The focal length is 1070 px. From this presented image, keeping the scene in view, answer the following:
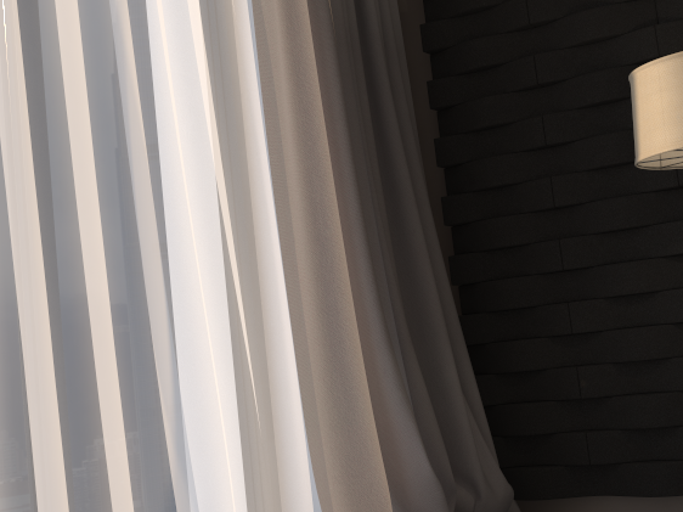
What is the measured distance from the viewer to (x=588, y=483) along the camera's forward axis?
3.32 meters

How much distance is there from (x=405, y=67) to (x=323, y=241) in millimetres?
1014

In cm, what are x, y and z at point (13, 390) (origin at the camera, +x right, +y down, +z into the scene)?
(-54, 22, 182)

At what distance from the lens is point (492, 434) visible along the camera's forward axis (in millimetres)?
3487

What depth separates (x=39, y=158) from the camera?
199 cm

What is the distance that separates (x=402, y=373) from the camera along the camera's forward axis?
10.1 feet

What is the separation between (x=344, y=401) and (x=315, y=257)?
0.39 metres

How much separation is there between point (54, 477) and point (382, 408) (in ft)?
4.15

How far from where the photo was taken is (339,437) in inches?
112

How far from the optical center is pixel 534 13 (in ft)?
11.1

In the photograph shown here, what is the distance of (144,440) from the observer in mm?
2161

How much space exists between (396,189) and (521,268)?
490 millimetres

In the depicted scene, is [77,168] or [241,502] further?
[241,502]

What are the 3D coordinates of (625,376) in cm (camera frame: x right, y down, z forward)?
(86, 37, 324)

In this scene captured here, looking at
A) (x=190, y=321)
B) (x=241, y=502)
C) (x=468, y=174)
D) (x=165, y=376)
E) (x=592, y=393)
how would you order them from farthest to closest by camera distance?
1. (x=468, y=174)
2. (x=592, y=393)
3. (x=241, y=502)
4. (x=190, y=321)
5. (x=165, y=376)

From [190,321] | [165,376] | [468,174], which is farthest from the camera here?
[468,174]

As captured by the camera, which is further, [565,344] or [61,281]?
[565,344]

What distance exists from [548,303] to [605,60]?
0.79 meters

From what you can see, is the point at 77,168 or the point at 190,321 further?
the point at 190,321

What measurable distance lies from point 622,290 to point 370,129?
0.91 meters

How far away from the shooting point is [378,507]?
2862 mm

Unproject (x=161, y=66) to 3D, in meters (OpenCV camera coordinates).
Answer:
(-0.39, -0.41, 2.34)

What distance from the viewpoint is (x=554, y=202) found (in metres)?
3.33
